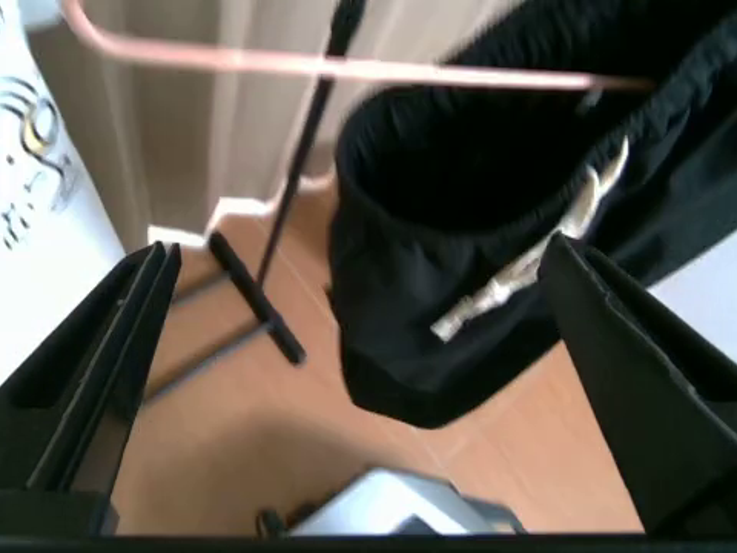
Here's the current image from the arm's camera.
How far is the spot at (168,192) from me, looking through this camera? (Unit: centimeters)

Maybe 104.1 centimeters.

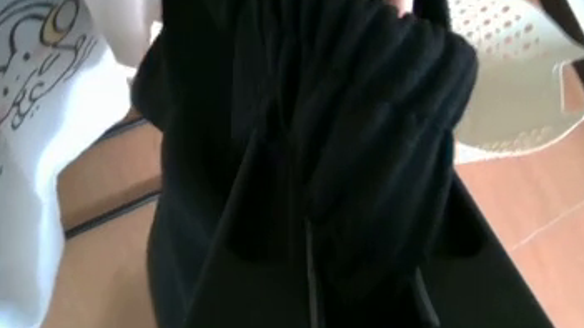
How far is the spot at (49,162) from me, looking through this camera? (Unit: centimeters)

Maybe 70.4 centimeters.

